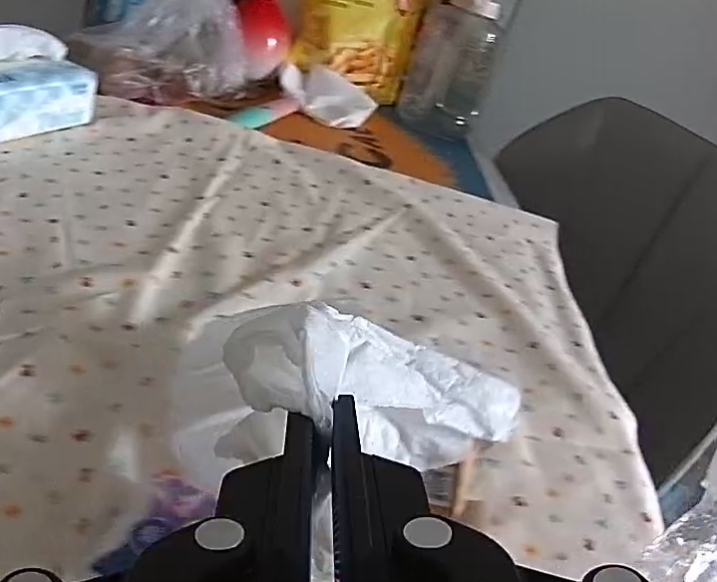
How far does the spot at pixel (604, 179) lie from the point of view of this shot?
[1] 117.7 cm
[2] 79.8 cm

2

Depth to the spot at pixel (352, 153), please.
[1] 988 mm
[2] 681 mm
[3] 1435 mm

2

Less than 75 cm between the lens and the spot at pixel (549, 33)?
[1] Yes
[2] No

2

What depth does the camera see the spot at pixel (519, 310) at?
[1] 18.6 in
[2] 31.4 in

1

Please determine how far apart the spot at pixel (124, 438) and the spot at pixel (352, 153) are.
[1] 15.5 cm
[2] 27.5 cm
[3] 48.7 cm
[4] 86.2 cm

3

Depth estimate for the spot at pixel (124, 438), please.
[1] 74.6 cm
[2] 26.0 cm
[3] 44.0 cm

2

